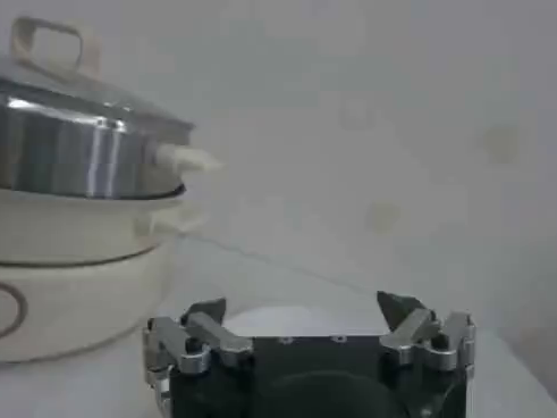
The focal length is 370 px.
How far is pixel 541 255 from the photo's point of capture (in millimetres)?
615

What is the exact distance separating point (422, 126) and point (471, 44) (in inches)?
5.62

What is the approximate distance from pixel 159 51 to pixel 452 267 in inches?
26.27

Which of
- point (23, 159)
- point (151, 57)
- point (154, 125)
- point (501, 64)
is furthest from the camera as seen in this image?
point (151, 57)

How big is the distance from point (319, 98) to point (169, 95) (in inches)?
11.26

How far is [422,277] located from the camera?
66.4 centimetres

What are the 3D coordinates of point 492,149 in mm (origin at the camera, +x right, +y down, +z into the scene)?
(354, -98, 600)

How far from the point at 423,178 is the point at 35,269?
1.861 ft

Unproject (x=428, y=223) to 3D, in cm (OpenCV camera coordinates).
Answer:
(26.4, 2.5, 64.4)

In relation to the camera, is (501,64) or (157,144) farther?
(501,64)

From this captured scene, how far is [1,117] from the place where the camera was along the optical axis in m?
0.244

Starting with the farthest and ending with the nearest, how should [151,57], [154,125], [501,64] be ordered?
[151,57]
[501,64]
[154,125]

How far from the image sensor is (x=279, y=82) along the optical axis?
0.659m

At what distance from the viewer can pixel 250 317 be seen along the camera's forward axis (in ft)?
1.417

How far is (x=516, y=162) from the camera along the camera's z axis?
0.595 metres

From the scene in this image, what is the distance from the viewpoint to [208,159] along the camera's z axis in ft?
1.136

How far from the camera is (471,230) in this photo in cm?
63.1

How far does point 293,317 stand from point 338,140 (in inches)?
12.93

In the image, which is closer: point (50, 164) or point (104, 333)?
point (50, 164)

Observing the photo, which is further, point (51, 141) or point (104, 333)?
point (104, 333)

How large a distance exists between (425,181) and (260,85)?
337 mm

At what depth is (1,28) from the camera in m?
0.745

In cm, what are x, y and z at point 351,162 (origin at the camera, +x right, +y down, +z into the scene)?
(12.9, -8.1, 65.4)
